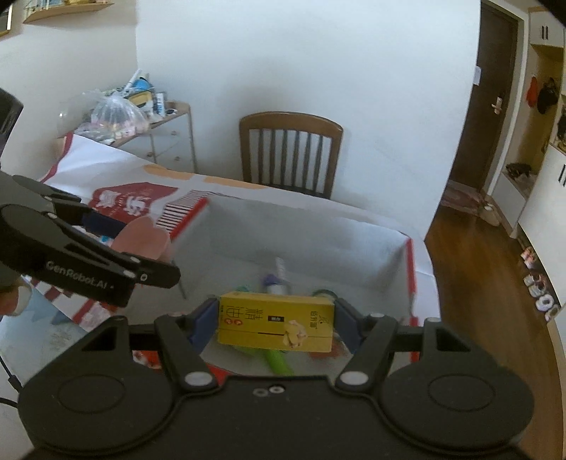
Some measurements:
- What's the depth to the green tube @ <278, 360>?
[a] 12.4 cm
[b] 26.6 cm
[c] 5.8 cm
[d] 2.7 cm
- [b]
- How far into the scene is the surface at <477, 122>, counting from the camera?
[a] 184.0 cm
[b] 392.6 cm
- [a]
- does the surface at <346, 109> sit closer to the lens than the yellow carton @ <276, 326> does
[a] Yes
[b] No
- [b]
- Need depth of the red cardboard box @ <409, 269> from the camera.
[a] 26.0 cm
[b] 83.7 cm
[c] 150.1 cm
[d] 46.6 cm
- [a]
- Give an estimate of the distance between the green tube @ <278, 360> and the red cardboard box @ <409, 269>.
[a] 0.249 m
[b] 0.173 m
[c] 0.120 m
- [b]
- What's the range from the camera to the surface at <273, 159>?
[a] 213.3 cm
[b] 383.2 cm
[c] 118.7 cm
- [c]
